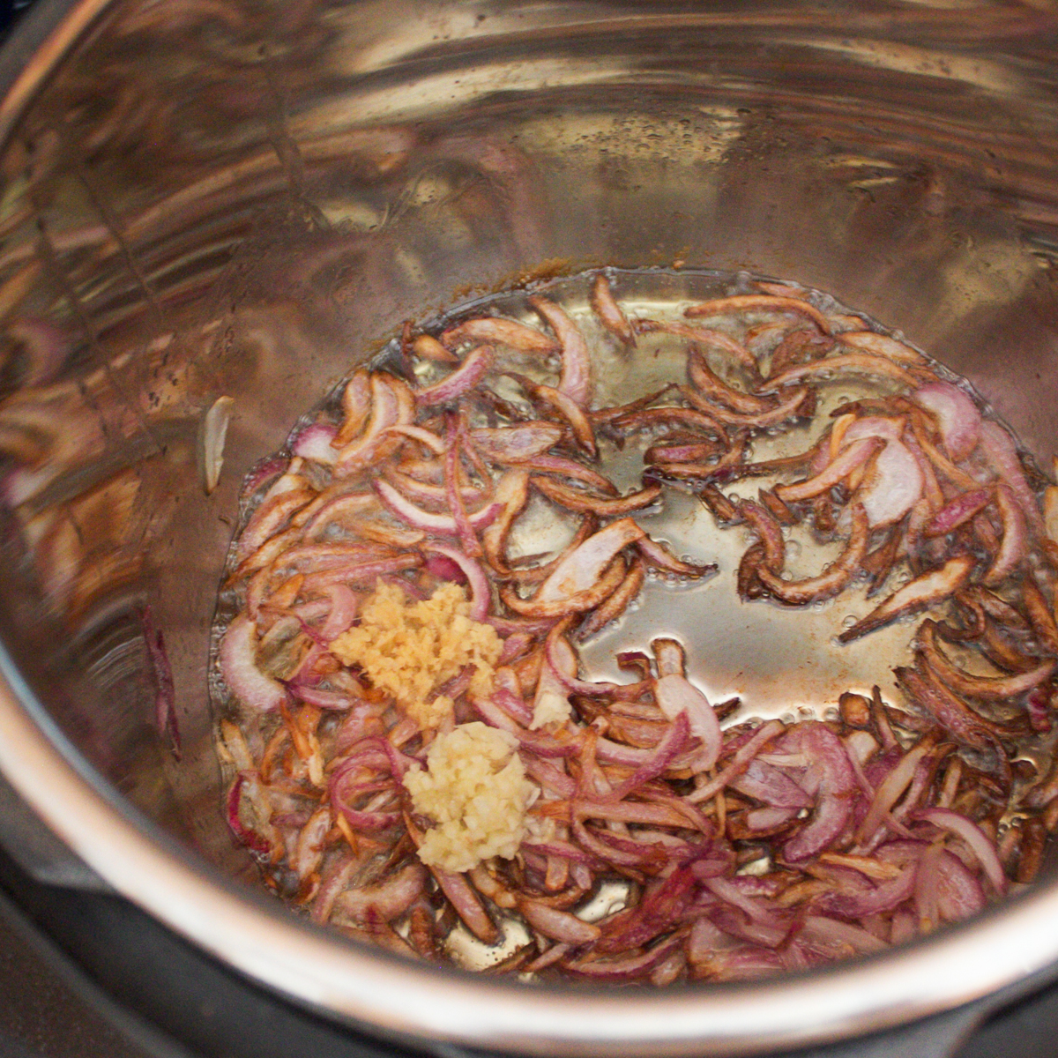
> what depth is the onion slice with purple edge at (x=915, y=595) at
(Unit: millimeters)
308 mm
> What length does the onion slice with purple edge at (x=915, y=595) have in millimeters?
40 mm
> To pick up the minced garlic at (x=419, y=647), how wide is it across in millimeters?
37 mm
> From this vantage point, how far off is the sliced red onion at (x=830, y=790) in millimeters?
282 mm
